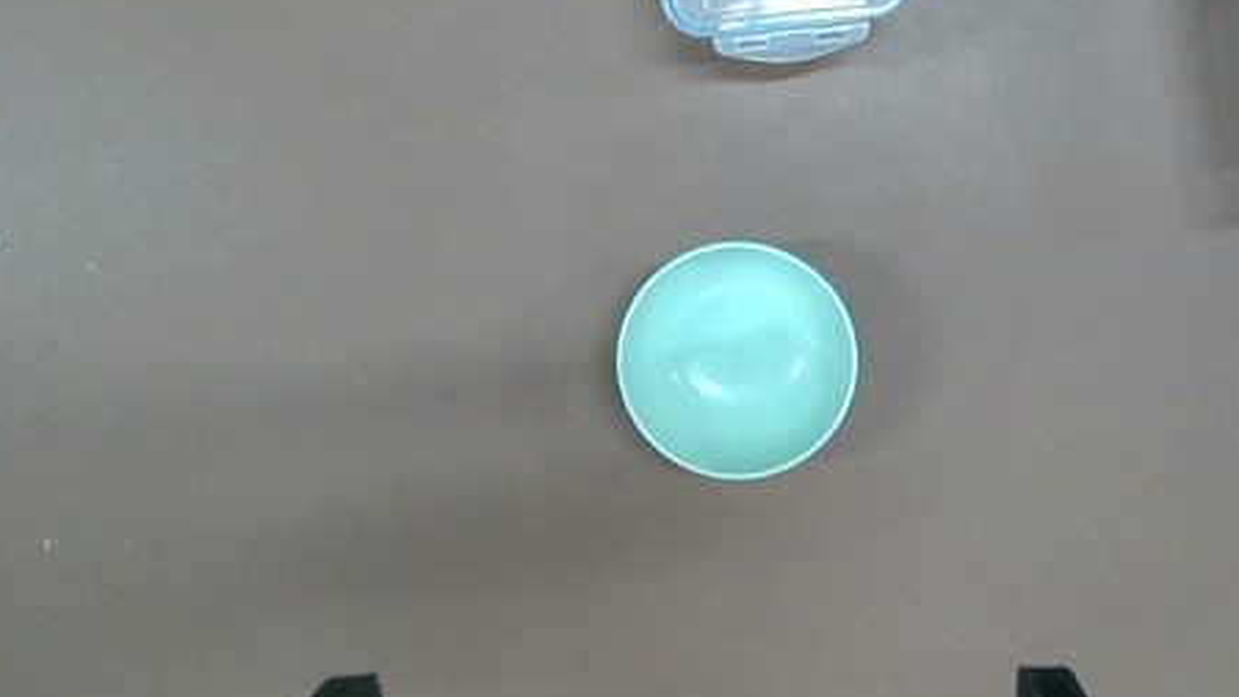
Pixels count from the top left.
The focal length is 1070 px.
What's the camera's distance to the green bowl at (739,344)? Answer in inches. The green bowl at (739,344) sits about 25.2 inches away.
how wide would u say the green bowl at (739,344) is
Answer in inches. The green bowl at (739,344): about 5.5 inches.
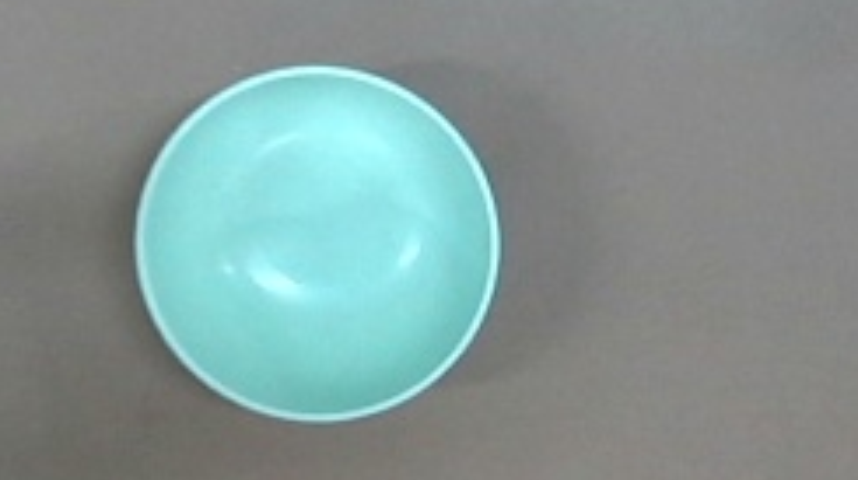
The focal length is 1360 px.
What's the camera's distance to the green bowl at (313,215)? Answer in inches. The green bowl at (313,215) sits about 21.5 inches away.
